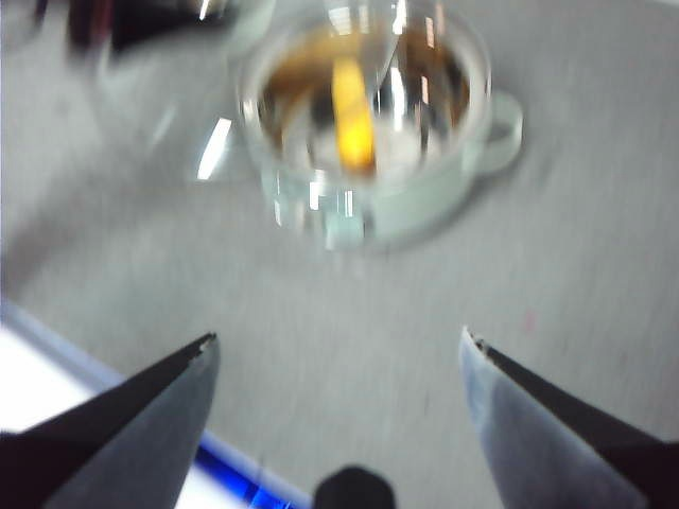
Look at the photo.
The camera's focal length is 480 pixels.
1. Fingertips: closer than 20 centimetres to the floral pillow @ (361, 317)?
No floral pillow visible
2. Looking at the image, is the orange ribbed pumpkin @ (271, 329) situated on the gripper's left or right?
Not in frame
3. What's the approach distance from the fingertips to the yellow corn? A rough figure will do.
Roughly 40 centimetres
